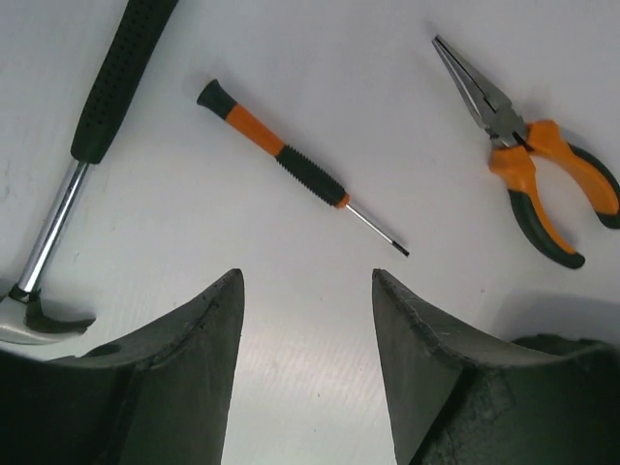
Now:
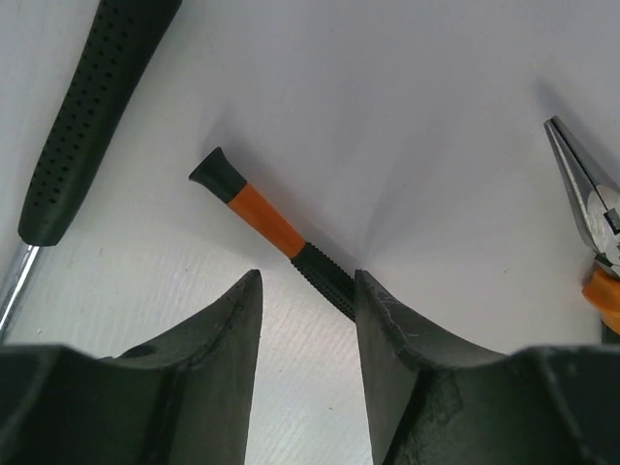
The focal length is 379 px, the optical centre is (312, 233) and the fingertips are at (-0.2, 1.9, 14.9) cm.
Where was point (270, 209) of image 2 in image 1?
[256, 120]
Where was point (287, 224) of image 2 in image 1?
[269, 131]
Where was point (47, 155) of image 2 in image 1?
[98, 86]
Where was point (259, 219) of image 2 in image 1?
[248, 129]
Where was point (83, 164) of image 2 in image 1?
[123, 92]
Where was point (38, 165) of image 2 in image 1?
[89, 96]
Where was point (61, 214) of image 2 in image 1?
[105, 133]
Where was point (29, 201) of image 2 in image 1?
[82, 123]
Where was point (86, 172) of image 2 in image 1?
[125, 100]
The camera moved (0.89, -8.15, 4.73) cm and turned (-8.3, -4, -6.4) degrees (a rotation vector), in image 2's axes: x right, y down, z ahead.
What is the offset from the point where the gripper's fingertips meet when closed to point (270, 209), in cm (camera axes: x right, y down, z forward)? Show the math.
Match in image 1: (256, 120)
Lens distortion: small
Without the rotation = (256, 120) rotated by (8.3, 4, 6.4) degrees = (297, 54)
Shift in y = 54 - 209 = -155 px
Pixels from centre = 54 - 233 = -179 px
Depth = (focal length * move down - pixels from centre * move ahead) / shift = (379 * (-8.15) - (-179) * 4.73) / (-155) = (-3088.85 - (-846.67)) / (-155) = -2242.18 / (-155) = 14.5 cm
Right of the camera = (x - centre x) * depth / focal length = (270 - 312) * 14.5 / 379 = -1.6 cm
Down from the camera = (y - centre y) * depth / focal length = (209 - 233) * 14.5 / 379 = -0.9 cm
Offset = (right, down, depth) - fingertips = (-1.6, -0.9, 14.5) - (-0.2, 1.9, 14.9) = (-1.4, -2.8, -0.4) cm
Would closing now pinch that exact spot? no
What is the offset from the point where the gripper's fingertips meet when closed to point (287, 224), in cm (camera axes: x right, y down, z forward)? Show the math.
Match in image 1: (269, 131)
Lens distortion: small
Without the rotation = (269, 131) rotated by (8.3, 4, 6.4) degrees = (309, 67)
Shift in y = 67 - 224 = -157 px
Pixels from centre = 67 - 233 = -166 px
Depth = (focal length * move down - pixels from centre * move ahead) / shift = (379 * (-8.15) - (-166) * 4.73) / (-157) = (-3088.85 - (-785.18)) / (-157) = -2303.67 / (-157) = 14.7 cm
Right of the camera = (x - centre x) * depth / focal length = (287 - 312) * 14.7 / 379 = -1.0 cm
Down from the camera = (y - centre y) * depth / focal length = (224 - 233) * 14.7 / 379 = -0.3 cm
Offset = (right, down, depth) - fingertips = (-1.0, -0.3, 14.7) - (-0.2, 1.9, 14.9) = (-0.8, -2.2, -0.2) cm
Would closing now pinch that exact spot? maybe
